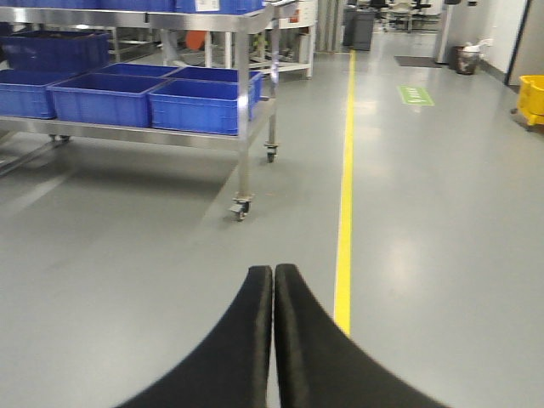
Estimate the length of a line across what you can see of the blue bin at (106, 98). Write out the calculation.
Actual size ≈ 45.7 cm
Opposite edges: (53, 94), (148, 102)
Size in the image = √((148 − 53)² + (102 − 94)²) = 95 px
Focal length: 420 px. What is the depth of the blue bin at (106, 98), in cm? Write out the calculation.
Depth = focal length × actual size / size in the image = 420 × 45.7 / 95 = 202.0 cm
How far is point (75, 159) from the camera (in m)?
2.602
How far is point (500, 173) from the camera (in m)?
2.605
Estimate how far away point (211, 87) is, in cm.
219.1
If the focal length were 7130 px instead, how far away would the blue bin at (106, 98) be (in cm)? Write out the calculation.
Depth = focal length × actual size / size in the image = 7130 × 45.7 / 95 = 3429.9 cm
